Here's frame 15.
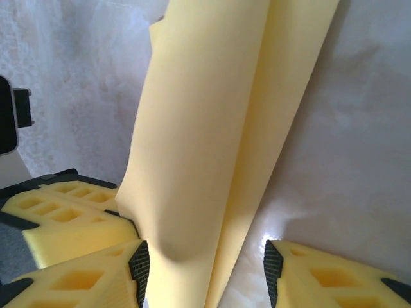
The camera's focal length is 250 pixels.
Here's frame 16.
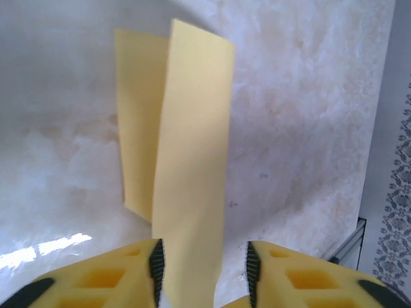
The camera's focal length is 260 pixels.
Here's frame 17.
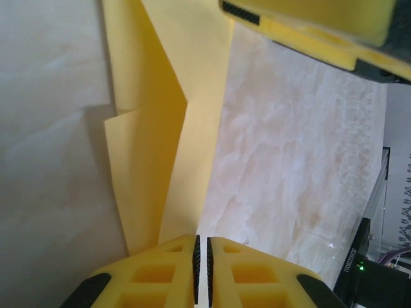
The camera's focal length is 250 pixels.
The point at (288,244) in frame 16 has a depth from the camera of 36.4 cm.
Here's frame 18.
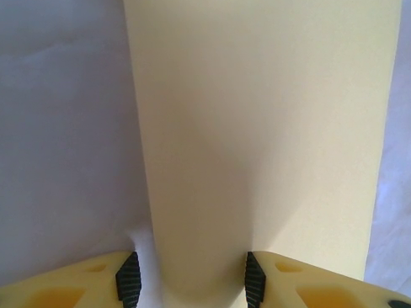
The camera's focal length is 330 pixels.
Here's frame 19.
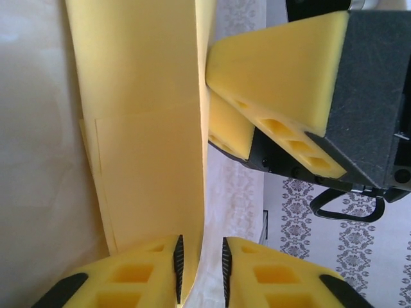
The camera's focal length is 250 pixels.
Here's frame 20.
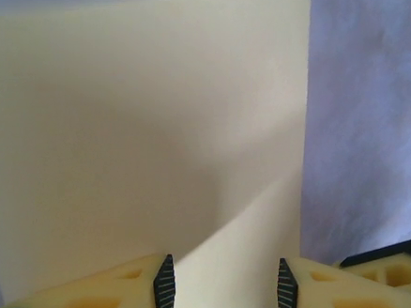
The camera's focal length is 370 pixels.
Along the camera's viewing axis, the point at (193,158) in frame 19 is 7.7 cm out.
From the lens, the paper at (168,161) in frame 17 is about 8.3 cm away.
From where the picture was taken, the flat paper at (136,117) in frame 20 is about 9.8 cm away.
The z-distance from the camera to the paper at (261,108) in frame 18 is 9.5 cm.
